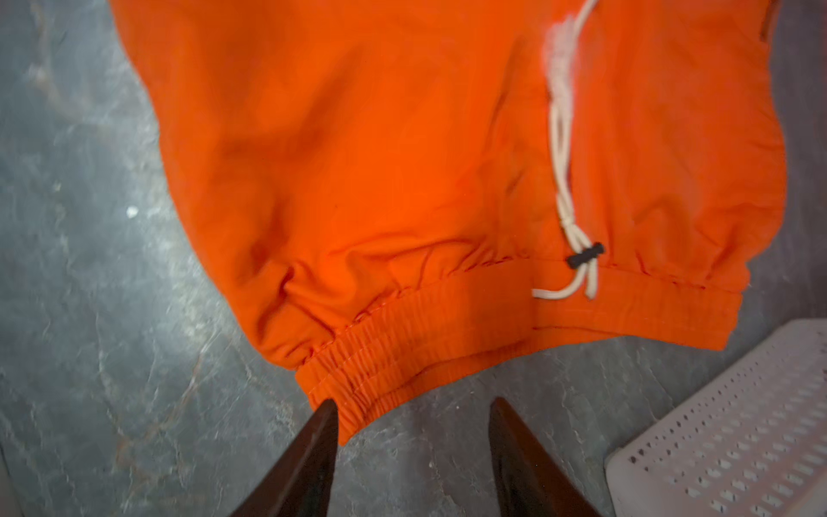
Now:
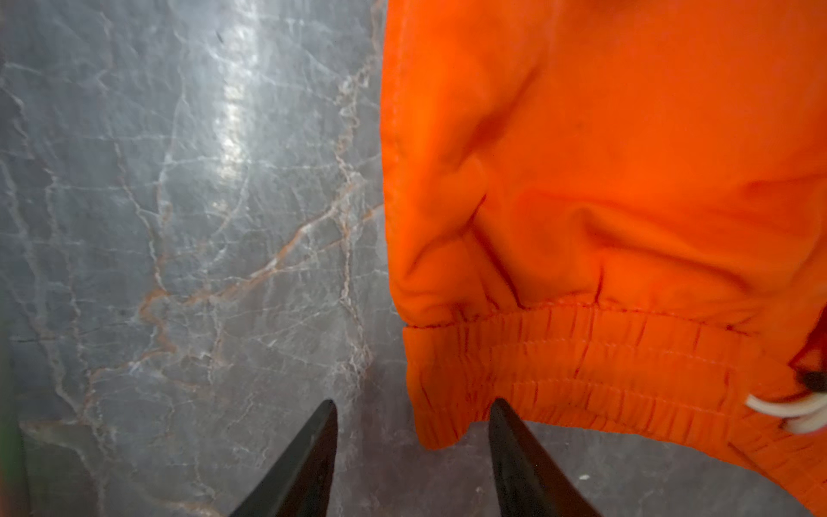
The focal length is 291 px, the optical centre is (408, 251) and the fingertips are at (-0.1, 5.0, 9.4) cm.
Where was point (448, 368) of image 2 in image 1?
[331, 383]
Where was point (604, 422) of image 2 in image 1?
[471, 362]
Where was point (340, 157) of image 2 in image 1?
[206, 297]
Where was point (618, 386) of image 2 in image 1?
[446, 334]
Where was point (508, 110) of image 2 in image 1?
[272, 230]
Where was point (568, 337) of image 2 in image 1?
[397, 323]
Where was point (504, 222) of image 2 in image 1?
[310, 282]
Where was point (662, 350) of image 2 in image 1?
[457, 298]
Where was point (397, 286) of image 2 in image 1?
[260, 351]
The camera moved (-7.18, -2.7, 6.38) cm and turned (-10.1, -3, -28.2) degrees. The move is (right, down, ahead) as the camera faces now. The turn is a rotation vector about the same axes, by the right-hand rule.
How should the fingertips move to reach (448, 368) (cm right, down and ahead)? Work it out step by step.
In image 1: (331, 383)
Lens distortion: small
Without the rotation = (331, 383) rotated by (10.1, 3, 28.2) degrees = (312, 281)
Shift in x = 312 - 448 = -136 px
Pixels from centre = 312 - 408 = -96 px
Depth = (focal length * move right - pixels from centre * move ahead) / shift = (291 * (-7.18) - (-96) * 6.38) / (-136) = (-2089.38 - (-612.48)) / (-136) = -1476.9 / (-136) = 10.9 cm
Right of the camera: about 1.5 cm
Down from the camera: about 4.1 cm
Offset = (right, down, depth) - fingertips = (1.5, 4.1, 10.9) - (-0.1, 5.0, 9.4) = (1.6, -0.9, 1.5) cm
Between the fingers? no
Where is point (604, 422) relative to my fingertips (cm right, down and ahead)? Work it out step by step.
In image 1: (471, 362)
Lens distortion: small
Without the rotation = (471, 362) rotated by (10.1, 3, 28.2) degrees = (437, 328)
Shift in x = 437 - 604 = -167 px
Pixels from centre = 437 - 408 = 29 px
Depth = (focal length * move right - pixels from centre * move ahead) / shift = (291 * (-7.18) - 29 * 6.38) / (-167) = (-2089.38 - 185.02) / (-167) = -2274.4 / (-167) = 13.6 cm
Right of the camera: about 9.2 cm
Down from the camera: about 7.5 cm
Offset = (right, down, depth) - fingertips = (9.2, 7.5, 13.6) - (-0.1, 5.0, 9.4) = (9.3, 2.5, 4.2) cm
Between the fingers? no
